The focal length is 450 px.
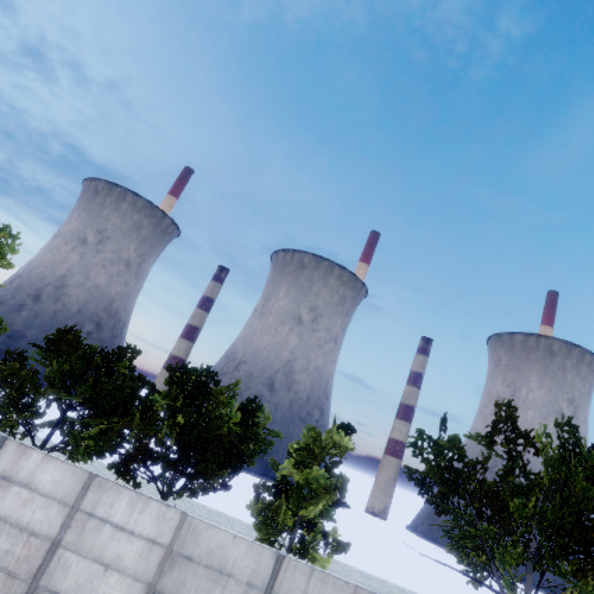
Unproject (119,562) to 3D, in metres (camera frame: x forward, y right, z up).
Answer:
(13.05, -4.57, -7.03)

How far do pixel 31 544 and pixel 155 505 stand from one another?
3260 millimetres

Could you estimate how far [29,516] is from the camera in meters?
13.6

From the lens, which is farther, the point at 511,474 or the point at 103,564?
the point at 511,474

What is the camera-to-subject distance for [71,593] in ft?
42.4

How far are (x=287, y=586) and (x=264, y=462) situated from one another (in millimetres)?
69937

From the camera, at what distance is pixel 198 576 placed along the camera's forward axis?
12.7 meters

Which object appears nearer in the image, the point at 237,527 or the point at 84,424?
the point at 84,424

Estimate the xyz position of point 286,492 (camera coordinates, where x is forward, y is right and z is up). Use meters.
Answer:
(19.15, -0.23, -8.03)

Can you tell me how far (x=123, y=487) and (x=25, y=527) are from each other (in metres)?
2.61

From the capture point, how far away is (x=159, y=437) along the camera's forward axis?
20.1m

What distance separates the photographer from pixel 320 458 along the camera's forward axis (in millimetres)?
17606

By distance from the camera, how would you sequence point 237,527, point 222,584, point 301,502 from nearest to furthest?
point 222,584, point 301,502, point 237,527

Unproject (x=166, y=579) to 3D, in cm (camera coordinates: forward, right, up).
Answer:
(1273, -327, -737)

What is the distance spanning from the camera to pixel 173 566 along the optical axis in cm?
1280

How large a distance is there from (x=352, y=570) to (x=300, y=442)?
21.3m

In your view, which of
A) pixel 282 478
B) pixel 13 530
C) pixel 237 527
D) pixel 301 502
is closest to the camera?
pixel 13 530

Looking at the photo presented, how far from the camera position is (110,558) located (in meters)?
13.1

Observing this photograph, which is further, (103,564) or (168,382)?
(168,382)

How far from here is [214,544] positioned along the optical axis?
1285 centimetres

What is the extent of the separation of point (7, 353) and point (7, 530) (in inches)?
266

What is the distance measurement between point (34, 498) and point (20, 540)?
1006 millimetres

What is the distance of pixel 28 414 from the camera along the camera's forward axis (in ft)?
55.9
